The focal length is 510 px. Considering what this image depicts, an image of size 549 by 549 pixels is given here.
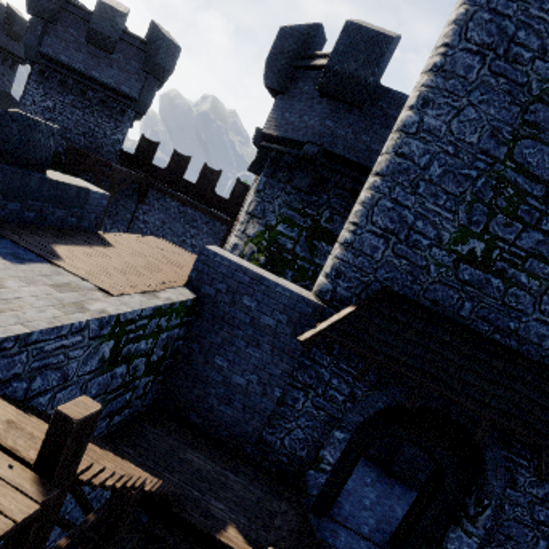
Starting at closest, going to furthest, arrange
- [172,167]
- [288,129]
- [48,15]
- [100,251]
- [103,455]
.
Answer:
[103,455] < [100,251] < [288,129] < [48,15] < [172,167]

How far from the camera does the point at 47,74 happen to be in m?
24.7

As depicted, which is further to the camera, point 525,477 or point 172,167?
point 172,167

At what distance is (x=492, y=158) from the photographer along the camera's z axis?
406 inches

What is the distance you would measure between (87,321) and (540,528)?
9648mm

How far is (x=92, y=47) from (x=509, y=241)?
21.7 metres

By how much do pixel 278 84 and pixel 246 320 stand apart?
937 cm

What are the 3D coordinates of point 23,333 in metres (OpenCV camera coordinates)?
(-2.78, 0.65, 5.39)

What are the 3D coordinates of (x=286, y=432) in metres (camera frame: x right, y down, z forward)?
(0.24, 3.55, 11.18)

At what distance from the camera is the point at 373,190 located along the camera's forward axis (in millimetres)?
10892

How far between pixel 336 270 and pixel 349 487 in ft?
22.6

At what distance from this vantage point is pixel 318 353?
11012 millimetres

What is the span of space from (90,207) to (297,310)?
5546 millimetres

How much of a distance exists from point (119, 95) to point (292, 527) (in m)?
22.4

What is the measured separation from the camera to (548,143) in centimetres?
1015

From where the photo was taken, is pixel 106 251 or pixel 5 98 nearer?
pixel 106 251

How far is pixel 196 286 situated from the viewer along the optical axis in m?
11.4

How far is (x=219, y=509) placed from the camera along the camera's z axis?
883 centimetres

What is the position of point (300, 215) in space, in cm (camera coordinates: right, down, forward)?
(72, -169, 1597)

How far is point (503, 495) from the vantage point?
34.0ft

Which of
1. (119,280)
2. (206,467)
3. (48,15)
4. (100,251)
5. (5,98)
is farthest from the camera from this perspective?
(5,98)

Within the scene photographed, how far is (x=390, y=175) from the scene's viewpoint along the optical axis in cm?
1075

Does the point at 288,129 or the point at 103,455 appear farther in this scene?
the point at 288,129
